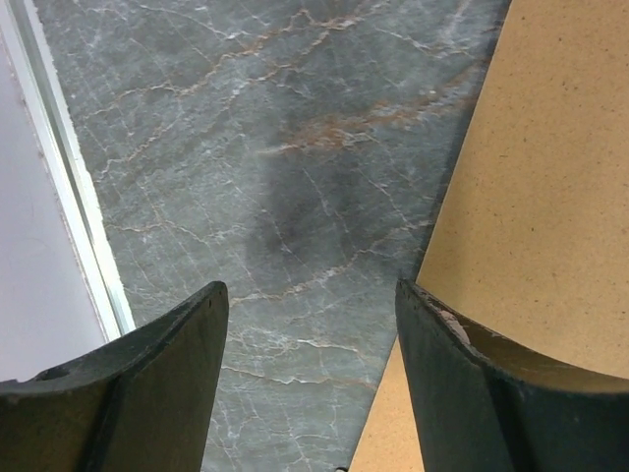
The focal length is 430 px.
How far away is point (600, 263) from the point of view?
122 millimetres

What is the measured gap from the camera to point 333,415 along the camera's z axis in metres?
0.186

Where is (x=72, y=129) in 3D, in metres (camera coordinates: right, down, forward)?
(-0.099, -0.043, 0.172)

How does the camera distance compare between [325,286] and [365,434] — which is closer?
[325,286]

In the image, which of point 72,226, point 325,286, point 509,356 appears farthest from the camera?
point 72,226

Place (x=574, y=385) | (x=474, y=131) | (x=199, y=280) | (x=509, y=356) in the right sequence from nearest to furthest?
(x=574, y=385) < (x=509, y=356) < (x=474, y=131) < (x=199, y=280)

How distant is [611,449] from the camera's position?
0.047m

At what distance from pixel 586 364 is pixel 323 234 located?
9.6cm

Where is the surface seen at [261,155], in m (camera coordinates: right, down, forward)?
(-0.018, -0.028, 0.148)

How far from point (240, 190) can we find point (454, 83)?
0.081 m

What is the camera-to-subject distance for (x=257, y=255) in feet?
0.543

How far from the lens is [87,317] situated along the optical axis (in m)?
0.284

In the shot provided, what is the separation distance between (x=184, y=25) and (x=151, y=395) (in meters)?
0.117

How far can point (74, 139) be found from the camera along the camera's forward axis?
174 mm

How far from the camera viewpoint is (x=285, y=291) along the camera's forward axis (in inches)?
6.62

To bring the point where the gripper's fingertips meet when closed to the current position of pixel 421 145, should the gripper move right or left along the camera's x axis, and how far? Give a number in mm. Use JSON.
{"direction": "right", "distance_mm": 33}

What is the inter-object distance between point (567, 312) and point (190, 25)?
15.1 cm

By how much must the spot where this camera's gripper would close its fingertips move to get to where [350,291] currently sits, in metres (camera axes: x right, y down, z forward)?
(0.014, 0.002, 0.009)

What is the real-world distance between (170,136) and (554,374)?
0.142 m

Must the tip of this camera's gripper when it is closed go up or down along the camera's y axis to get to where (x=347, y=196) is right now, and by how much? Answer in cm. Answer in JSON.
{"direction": "up", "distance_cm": 3.2}

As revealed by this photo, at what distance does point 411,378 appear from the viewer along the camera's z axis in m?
0.129

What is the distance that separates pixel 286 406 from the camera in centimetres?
19.4

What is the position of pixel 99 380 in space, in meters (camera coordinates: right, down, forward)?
(-0.034, 0.023, 0.067)

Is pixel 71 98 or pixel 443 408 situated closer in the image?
pixel 443 408

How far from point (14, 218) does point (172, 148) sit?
0.139 metres

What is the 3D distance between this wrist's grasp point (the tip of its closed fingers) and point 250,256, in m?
0.032

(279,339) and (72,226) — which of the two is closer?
(279,339)
